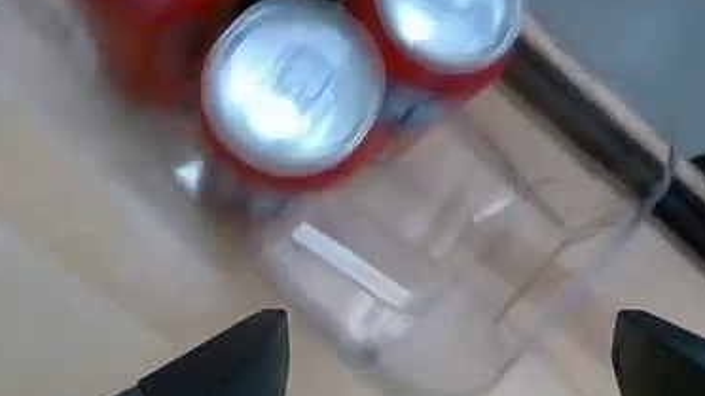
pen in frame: 0.
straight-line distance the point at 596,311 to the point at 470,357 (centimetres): 8.3
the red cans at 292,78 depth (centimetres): 19.9
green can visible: 0.
